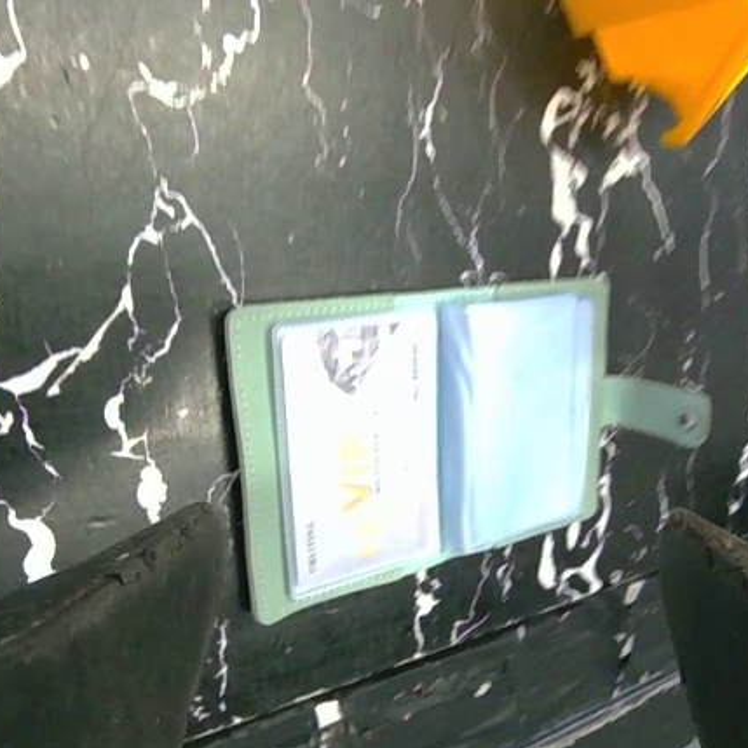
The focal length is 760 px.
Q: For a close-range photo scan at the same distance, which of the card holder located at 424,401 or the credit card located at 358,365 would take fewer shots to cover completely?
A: the credit card
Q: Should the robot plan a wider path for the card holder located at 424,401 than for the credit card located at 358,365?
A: yes
